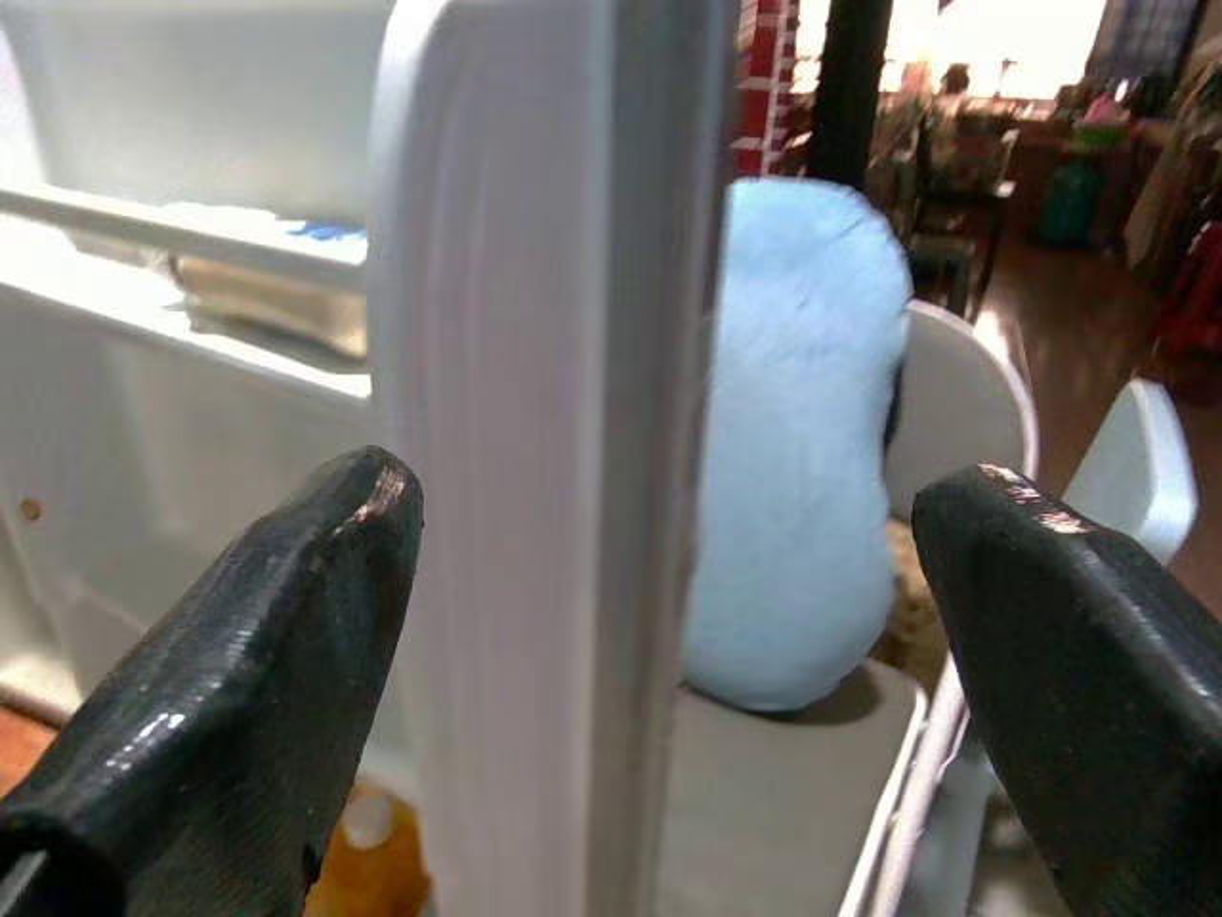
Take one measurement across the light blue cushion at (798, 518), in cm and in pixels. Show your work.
Real size ~ 42.3 cm
Opposite edges: (780, 708), (830, 185)
Size in the image = sqrt((830 - 780)**2 + (708 - 185)**2) = 525 px
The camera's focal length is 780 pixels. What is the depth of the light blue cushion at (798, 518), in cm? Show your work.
Depth = focal length * real size / size in the image = 780 * 42.3 / 525 = 62.8 cm
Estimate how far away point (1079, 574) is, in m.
0.07
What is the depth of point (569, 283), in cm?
24.8
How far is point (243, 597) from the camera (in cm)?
6.6
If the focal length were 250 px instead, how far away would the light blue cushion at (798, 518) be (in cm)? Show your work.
Depth = focal length * real size / size in the image = 250 * 42.3 / 525 = 20.1 cm
